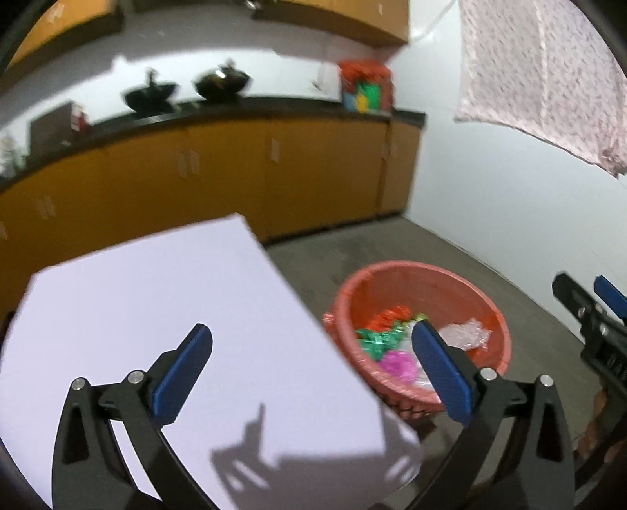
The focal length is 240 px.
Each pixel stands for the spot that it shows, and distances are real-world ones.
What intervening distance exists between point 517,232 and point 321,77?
1765mm

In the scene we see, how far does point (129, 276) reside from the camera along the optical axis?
1.106 feet

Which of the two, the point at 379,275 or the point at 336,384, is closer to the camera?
the point at 336,384

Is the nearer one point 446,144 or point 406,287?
point 406,287

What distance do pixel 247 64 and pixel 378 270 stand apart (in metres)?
1.604

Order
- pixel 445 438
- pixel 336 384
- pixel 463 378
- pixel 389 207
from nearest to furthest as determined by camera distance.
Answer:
pixel 463 378, pixel 336 384, pixel 445 438, pixel 389 207

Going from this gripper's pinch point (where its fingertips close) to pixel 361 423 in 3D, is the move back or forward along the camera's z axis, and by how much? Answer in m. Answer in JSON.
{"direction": "forward", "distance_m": 0.058}

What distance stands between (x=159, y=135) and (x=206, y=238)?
69.7cm

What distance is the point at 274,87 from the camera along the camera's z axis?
4.505 ft

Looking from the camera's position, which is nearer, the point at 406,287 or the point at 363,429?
the point at 363,429

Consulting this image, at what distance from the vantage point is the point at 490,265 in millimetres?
1313

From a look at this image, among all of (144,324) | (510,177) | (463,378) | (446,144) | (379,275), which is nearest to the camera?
(463,378)

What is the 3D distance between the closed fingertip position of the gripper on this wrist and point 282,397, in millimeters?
139

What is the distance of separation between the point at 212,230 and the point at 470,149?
160.3 centimetres

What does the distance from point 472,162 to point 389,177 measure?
0.613 m

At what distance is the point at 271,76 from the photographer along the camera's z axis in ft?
4.316

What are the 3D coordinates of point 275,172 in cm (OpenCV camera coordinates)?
(-18.7, -41.3, 114.8)

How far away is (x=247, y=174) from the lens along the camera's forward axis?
1.076 m

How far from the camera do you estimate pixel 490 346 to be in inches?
11.41

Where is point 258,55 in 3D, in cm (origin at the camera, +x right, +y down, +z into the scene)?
(-36.7, -134.7, 118.5)

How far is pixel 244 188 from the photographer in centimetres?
110.4

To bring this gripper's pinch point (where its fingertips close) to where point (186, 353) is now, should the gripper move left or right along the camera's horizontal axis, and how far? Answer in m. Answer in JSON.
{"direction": "left", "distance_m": 0.051}

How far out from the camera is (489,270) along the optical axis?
1.307 m

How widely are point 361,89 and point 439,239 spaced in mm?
1306

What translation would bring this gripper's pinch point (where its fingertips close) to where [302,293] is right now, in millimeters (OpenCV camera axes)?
(-49, 139, 951)

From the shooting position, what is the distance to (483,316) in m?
0.341

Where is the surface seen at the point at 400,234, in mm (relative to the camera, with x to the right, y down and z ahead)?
(618, -150, 1631)
